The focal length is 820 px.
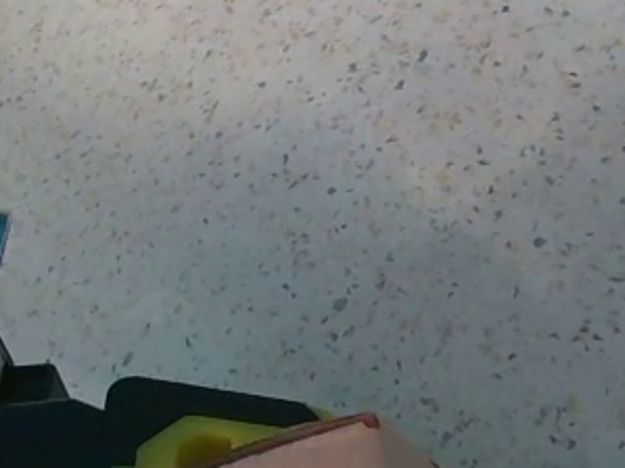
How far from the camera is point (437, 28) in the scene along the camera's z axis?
0.858ft

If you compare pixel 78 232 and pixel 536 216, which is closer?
pixel 536 216

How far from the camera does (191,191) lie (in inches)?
11.84

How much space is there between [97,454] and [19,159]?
25.7 cm

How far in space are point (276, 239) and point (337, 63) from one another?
0.06 metres

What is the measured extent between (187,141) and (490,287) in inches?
5.60

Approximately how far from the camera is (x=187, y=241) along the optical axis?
292mm

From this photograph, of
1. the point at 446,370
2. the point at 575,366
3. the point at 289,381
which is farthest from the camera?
the point at 289,381

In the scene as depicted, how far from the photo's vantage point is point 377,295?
0.24 m

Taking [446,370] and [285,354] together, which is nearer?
[446,370]

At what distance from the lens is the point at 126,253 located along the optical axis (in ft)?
1.01

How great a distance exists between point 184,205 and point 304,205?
5.4 centimetres

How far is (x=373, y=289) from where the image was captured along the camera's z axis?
23.9 cm

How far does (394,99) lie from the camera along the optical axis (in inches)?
10.31

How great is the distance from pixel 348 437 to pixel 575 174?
0.426 feet

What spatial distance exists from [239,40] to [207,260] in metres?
0.09

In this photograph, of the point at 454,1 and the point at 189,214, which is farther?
the point at 189,214

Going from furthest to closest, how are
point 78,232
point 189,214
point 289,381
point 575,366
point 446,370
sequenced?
1. point 78,232
2. point 189,214
3. point 289,381
4. point 446,370
5. point 575,366

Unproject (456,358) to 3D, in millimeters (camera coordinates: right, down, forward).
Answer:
(39, 33, 215)

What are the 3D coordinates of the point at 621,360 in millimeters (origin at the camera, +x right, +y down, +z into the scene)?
(74, 30, 188)

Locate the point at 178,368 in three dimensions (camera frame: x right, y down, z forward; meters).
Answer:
(-0.042, 0.044, 0.272)

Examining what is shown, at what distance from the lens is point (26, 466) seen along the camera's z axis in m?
0.14

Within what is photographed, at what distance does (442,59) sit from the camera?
0.26 metres
